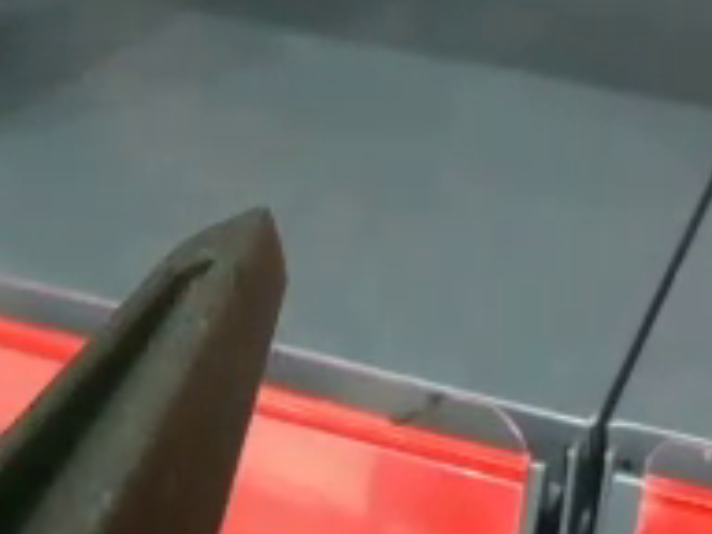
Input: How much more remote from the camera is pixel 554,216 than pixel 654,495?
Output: 2.7 inches
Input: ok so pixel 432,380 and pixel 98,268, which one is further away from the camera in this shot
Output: pixel 98,268
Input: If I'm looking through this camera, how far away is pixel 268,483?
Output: 10.6 inches
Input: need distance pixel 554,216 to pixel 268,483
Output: 3.6 inches
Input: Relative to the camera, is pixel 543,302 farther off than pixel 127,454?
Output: yes
